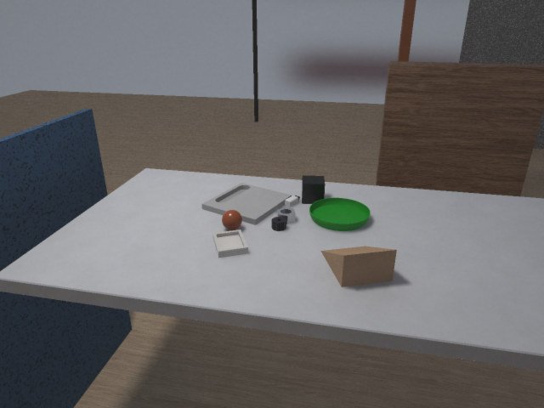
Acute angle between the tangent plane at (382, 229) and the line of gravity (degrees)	90
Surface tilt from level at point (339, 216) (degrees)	0
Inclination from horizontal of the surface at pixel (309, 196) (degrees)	90
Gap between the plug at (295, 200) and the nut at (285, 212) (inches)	1.8
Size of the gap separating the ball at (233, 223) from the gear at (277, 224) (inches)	2.5
